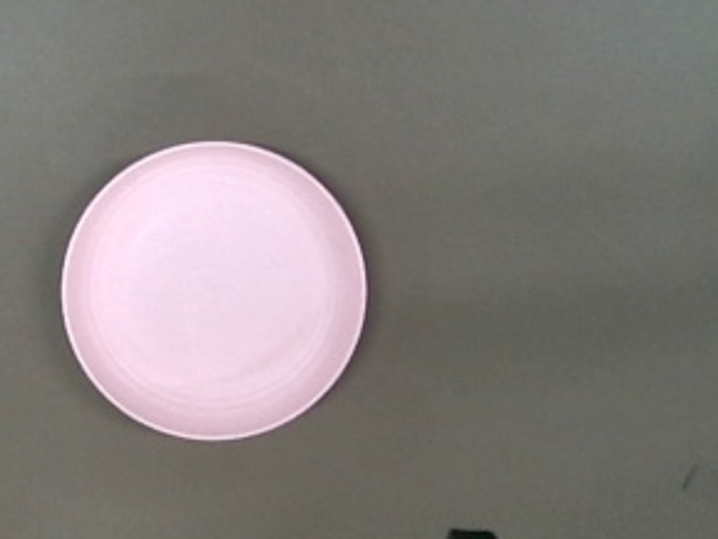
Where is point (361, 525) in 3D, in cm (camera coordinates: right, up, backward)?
(-0.1, -17.9, -69.0)

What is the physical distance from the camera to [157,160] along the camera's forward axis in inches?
24.06

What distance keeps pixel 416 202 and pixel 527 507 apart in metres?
0.231

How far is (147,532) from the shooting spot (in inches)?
26.38

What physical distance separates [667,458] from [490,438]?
12.5 cm

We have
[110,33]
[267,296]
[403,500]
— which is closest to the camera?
[110,33]

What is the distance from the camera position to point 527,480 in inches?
27.57

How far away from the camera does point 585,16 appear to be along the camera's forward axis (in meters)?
0.646

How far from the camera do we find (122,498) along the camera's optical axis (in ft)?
2.175

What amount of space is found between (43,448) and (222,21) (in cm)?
31.6

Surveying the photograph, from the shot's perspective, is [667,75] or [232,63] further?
[667,75]

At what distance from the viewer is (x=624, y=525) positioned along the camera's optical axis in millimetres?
716

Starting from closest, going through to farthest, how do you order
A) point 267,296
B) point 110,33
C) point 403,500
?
point 110,33, point 267,296, point 403,500

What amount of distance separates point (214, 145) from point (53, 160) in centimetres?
10.8

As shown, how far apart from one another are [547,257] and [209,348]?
0.236 meters

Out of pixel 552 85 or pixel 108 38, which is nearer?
pixel 108 38

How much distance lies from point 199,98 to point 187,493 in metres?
0.273

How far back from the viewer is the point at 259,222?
0.639 meters

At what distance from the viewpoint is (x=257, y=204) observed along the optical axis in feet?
2.087

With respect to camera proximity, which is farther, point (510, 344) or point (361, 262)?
point (510, 344)

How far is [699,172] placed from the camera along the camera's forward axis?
26.60 inches

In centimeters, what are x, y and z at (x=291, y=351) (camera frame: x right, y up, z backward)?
(-4.7, -5.5, -65.6)

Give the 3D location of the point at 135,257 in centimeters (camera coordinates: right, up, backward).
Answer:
(-15.0, 0.8, -63.2)
